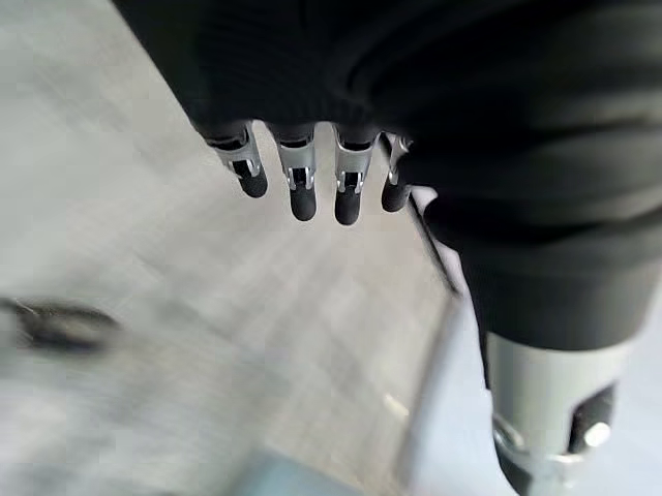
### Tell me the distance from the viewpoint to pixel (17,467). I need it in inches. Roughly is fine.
18

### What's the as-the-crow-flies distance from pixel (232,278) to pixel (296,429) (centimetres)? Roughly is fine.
43

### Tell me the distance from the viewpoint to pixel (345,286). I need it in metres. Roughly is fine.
1.07

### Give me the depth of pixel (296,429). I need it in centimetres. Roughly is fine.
84

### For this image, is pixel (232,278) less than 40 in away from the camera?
Yep

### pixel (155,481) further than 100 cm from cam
Nope

